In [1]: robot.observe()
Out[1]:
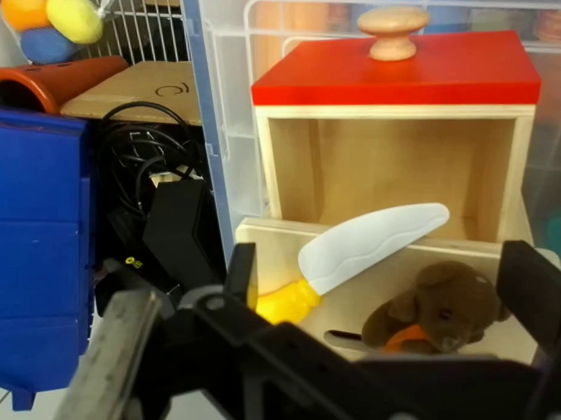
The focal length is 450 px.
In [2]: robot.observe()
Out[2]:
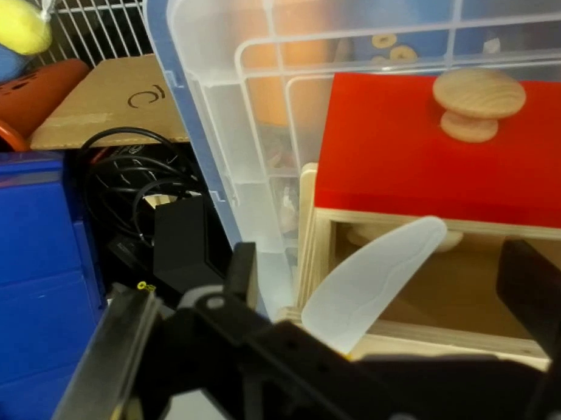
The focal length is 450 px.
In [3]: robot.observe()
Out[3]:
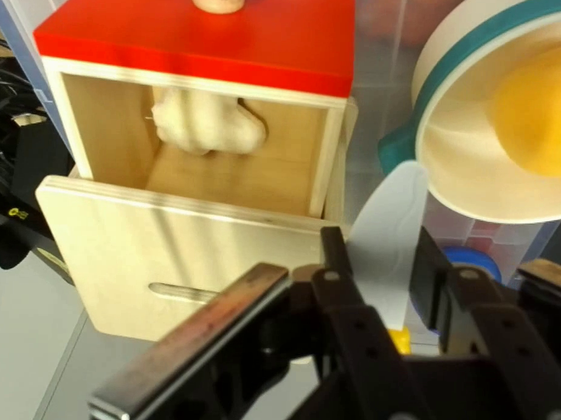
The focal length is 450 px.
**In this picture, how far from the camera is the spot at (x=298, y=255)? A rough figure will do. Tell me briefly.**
Roughly 21 centimeters.

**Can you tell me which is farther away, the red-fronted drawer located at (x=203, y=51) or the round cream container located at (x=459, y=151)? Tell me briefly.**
Probably the round cream container.

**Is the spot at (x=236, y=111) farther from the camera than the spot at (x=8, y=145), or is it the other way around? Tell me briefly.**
The spot at (x=8, y=145), it's more distant.

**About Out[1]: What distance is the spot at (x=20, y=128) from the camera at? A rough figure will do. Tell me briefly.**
46 centimeters or so.

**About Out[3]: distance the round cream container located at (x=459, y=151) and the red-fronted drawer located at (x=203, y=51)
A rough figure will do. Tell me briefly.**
The distance is about 18 centimeters.

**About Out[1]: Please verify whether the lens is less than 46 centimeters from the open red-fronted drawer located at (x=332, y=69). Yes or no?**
yes

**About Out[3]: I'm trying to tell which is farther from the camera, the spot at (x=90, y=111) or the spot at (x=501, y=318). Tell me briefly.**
The spot at (x=90, y=111) is the farther one.

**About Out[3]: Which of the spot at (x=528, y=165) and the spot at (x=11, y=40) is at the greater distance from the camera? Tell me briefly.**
The spot at (x=11, y=40), I'd say.

